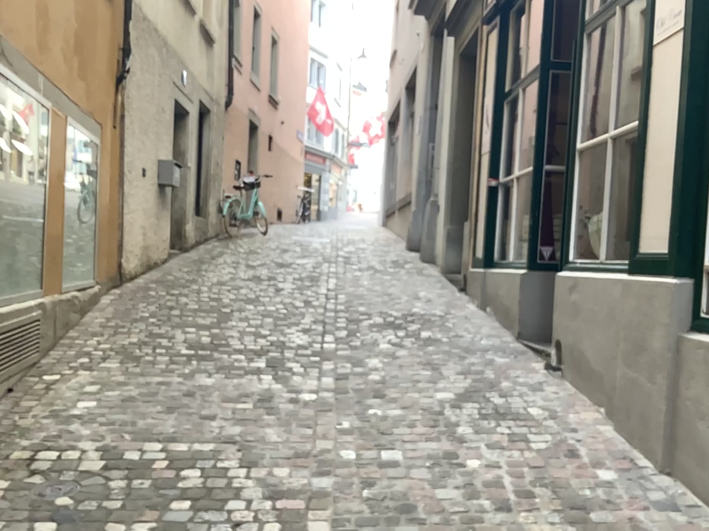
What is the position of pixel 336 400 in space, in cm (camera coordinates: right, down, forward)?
(-10, 75, 439)

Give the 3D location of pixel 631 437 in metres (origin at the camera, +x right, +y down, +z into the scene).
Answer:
(1.33, 0.82, 3.74)

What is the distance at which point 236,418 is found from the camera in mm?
4038

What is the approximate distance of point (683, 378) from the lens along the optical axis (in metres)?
3.27

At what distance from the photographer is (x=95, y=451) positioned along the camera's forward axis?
355 centimetres

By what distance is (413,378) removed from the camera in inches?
192

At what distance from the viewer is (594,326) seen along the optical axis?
442 centimetres

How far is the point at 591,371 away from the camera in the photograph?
14.6ft

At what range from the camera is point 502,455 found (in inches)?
141

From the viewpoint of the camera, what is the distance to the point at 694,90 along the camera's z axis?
338cm

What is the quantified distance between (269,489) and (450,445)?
37.6 inches

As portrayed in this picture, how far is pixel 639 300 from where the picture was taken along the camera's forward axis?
3.73 meters

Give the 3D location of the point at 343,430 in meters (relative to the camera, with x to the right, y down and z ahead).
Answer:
(-0.05, 0.81, 3.90)
